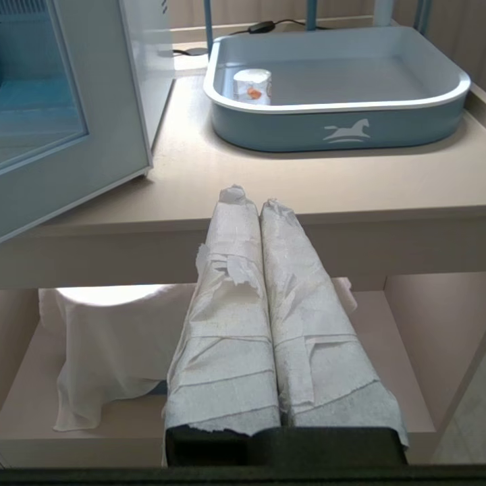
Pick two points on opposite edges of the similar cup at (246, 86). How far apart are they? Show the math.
Actual span ~ 4.7 cm
Endpoints: (234, 86), (270, 86)
Apparent span = 270 - 234 = 36 px
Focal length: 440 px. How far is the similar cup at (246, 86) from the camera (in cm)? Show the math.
Distance from the camera = focal length * actual span / apparent span = 440 * 4.7 / 36 = 57.4 cm
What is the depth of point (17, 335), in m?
0.914
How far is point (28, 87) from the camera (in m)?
0.641
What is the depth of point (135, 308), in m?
0.724
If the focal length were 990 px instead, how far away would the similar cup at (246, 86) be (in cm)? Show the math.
Distance from the camera = focal length * actual span / apparent span = 990 * 4.7 / 36 = 129.2 cm
